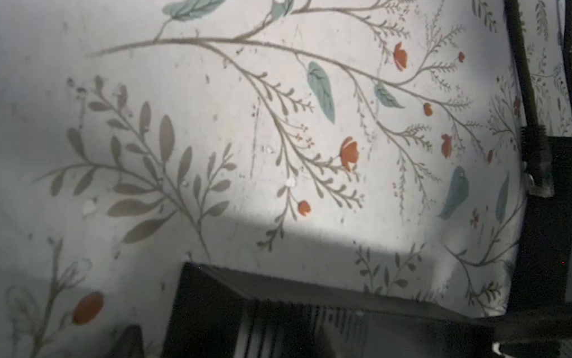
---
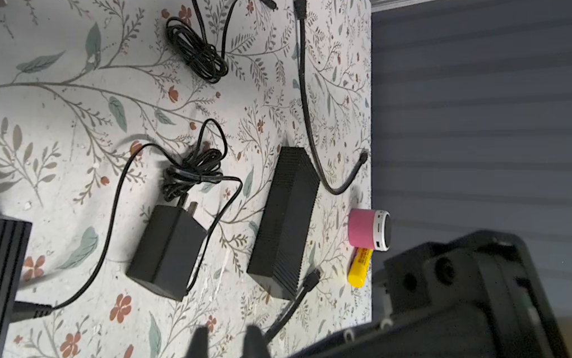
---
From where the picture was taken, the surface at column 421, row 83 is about 823 mm away.
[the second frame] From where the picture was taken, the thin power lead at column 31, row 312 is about 164 mm away.
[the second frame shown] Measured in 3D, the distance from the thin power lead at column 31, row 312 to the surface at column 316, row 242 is 412 mm.
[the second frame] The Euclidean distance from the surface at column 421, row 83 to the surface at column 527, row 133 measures 197 mm.
